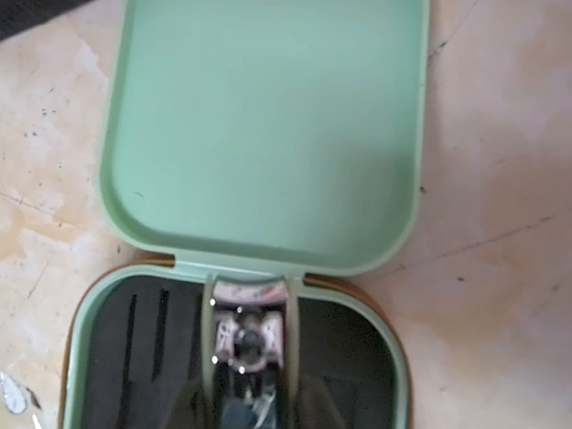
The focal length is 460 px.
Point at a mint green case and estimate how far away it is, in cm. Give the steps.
Pixel: (263, 142)
Endpoints: (104, 143), (418, 192)
Apparent size = sqrt((418 - 104)^2 + (192 - 143)^2) = 318 px
Physical size ≈ 11.6 cm
Distance from the camera = focal length * physical size / apparent size = 460 * 11.6 / 318 = 16.8 cm
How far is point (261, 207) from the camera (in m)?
0.16
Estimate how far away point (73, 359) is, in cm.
16.2
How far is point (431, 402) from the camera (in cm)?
15.1
